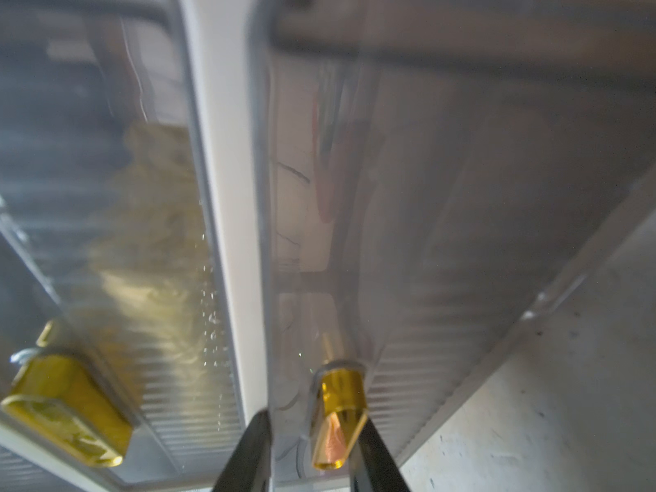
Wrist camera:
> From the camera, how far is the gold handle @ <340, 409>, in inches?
2.9 in.
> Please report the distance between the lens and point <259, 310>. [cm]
6.5 cm.
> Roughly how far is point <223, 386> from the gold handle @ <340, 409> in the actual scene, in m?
0.034 m.
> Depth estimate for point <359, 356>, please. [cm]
7.9 cm.
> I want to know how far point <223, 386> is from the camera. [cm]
7.7 cm.
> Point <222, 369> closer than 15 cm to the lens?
Yes.
